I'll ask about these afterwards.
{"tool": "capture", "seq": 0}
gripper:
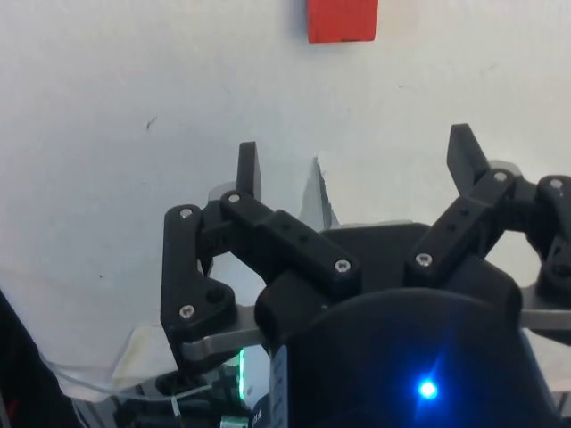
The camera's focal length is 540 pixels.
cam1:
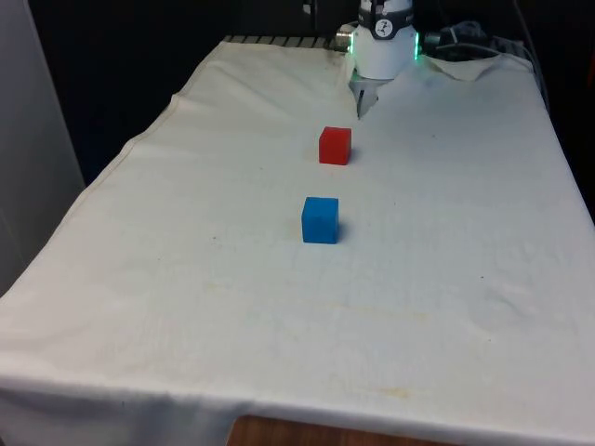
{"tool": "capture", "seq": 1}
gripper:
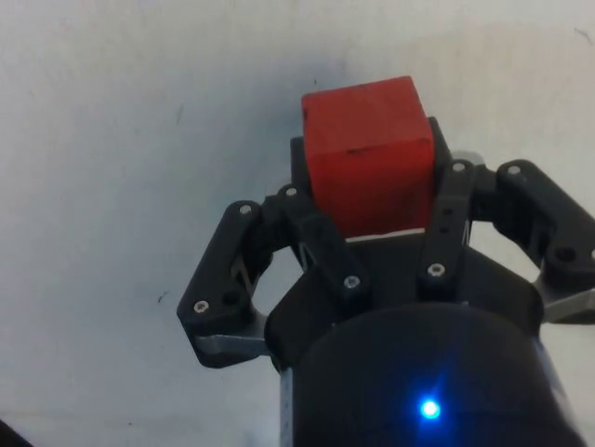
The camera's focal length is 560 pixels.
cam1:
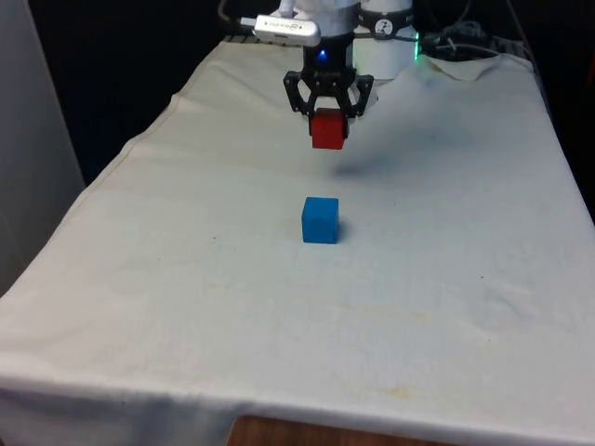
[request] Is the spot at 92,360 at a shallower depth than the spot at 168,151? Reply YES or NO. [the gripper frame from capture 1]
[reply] NO
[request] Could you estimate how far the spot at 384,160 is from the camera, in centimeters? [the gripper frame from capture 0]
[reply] It's roughly 52.2 centimetres from the lens.
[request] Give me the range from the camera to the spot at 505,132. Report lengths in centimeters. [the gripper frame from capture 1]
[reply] Roughly 35.1 centimetres from the viewpoint.
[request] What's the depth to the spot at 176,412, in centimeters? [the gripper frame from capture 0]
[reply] Depth: 74.6 centimetres.
